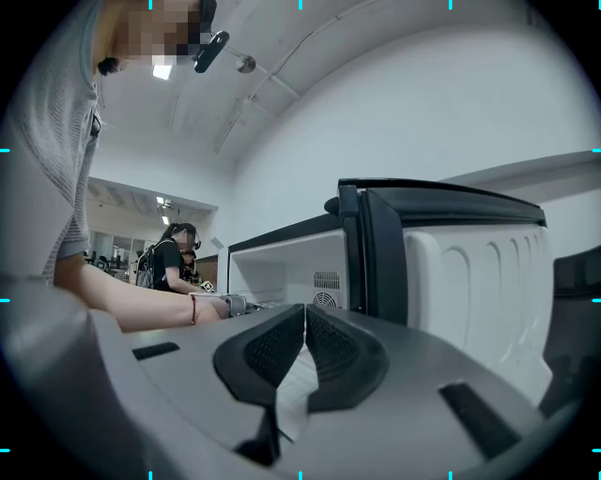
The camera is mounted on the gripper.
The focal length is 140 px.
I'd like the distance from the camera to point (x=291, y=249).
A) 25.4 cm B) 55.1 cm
A
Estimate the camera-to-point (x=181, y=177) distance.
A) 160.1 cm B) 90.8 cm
A
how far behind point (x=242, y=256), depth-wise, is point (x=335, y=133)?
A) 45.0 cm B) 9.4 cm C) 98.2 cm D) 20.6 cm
A
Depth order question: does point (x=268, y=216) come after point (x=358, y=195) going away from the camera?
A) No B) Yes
B
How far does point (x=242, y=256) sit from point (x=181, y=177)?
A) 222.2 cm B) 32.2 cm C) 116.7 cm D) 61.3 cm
A
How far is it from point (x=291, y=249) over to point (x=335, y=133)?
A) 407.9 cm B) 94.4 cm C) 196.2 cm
B
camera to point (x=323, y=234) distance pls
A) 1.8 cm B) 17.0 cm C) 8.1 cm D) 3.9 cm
B
